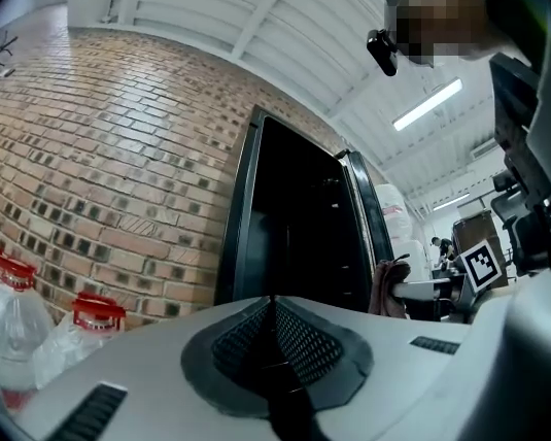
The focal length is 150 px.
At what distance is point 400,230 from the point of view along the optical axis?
90.5 centimetres

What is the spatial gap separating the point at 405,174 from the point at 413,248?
331.2 centimetres

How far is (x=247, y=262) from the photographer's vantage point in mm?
538

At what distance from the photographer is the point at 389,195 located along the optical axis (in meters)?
1.018

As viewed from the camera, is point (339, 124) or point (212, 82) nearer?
point (212, 82)

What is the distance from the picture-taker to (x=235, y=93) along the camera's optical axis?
36.30 inches

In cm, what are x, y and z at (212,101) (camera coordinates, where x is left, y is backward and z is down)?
(39.3, -78.0, -73.7)

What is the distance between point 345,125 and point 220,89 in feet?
6.718

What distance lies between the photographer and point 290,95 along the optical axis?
144.9 cm

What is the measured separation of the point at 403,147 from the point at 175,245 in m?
3.750

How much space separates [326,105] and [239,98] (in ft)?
5.203

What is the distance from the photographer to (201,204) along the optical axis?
0.576m

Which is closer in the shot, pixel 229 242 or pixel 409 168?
pixel 229 242

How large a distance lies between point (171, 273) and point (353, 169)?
701mm

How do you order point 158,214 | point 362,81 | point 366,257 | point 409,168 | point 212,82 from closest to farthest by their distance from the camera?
point 366,257 < point 158,214 < point 212,82 < point 362,81 < point 409,168

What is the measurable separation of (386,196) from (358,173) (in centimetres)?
79.7

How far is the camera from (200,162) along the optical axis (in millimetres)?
628

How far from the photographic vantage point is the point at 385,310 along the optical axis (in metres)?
0.212

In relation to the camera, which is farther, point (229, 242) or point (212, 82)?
point (212, 82)

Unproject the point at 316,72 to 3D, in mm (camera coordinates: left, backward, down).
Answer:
(-519, -1457, -1860)

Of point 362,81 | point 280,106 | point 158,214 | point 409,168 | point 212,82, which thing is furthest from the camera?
point 409,168

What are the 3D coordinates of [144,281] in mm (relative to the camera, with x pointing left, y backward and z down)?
(410, -389, 197)

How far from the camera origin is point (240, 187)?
0.244 m
